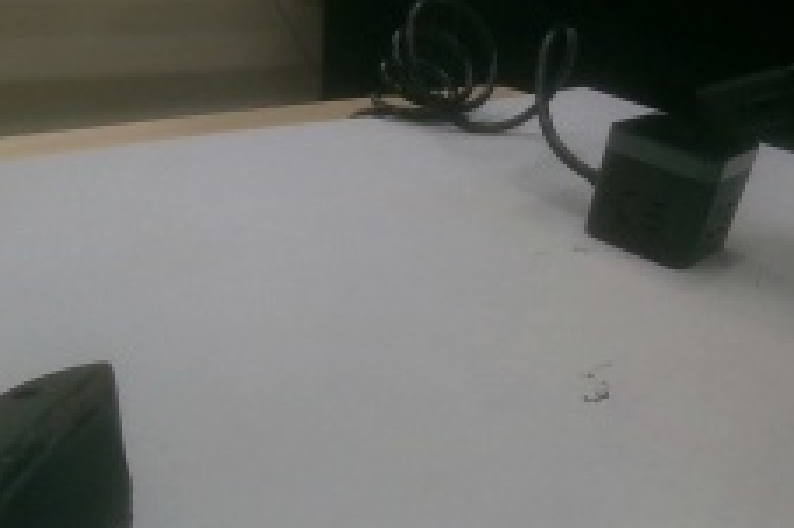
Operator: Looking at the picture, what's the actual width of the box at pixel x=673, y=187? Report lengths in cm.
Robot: Looks like 7.2 cm.
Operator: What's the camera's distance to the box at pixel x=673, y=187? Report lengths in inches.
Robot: It's about 14.0 in away.
